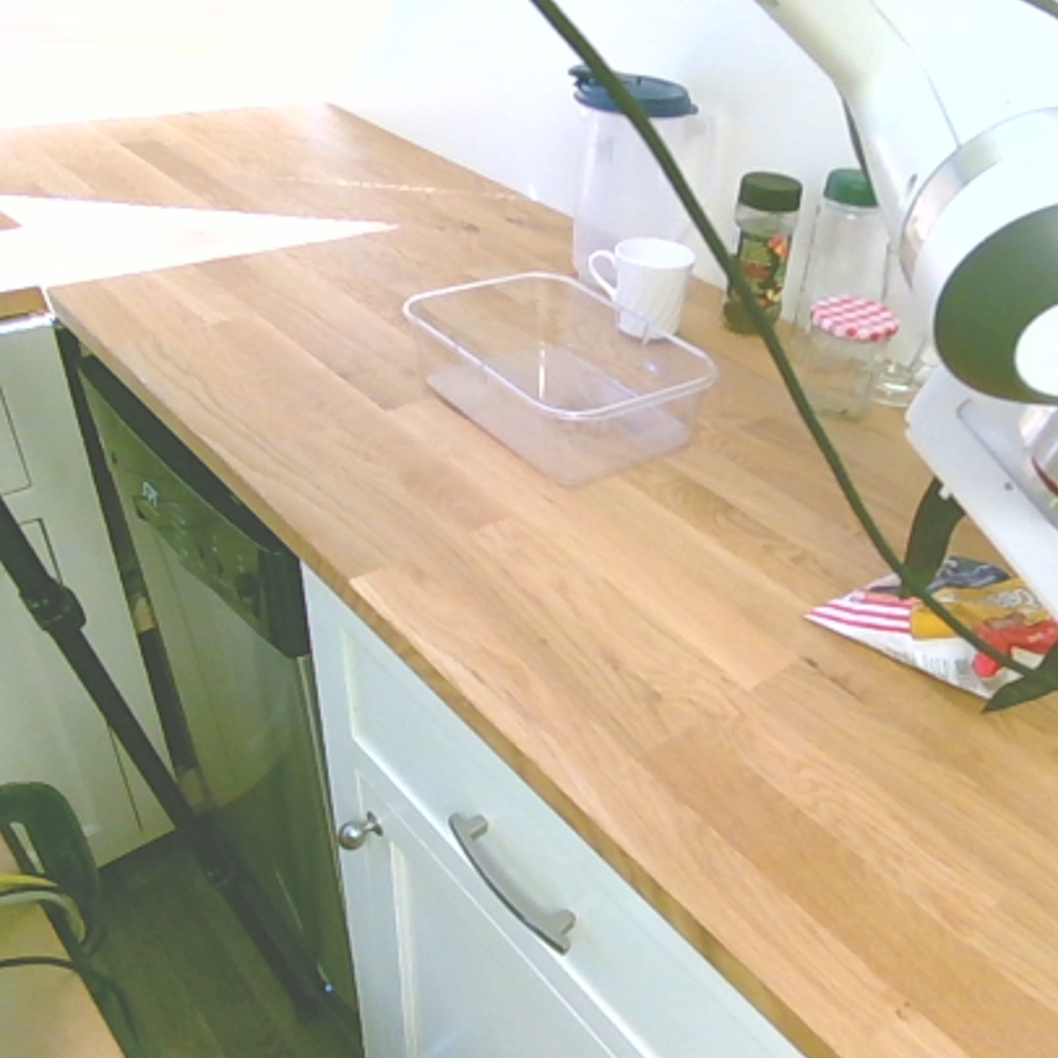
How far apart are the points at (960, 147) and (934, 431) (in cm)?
20.1
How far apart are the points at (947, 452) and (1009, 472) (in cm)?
4.2
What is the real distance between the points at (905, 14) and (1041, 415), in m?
0.174
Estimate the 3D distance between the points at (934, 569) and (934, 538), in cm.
2.7
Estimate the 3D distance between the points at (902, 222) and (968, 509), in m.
0.193
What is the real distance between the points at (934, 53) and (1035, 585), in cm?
25.0
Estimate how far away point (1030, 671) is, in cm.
53.7
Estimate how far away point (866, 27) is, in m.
0.379
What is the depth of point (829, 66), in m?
0.397
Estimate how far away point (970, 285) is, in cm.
34.3
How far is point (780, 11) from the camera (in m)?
0.373
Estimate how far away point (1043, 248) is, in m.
0.327
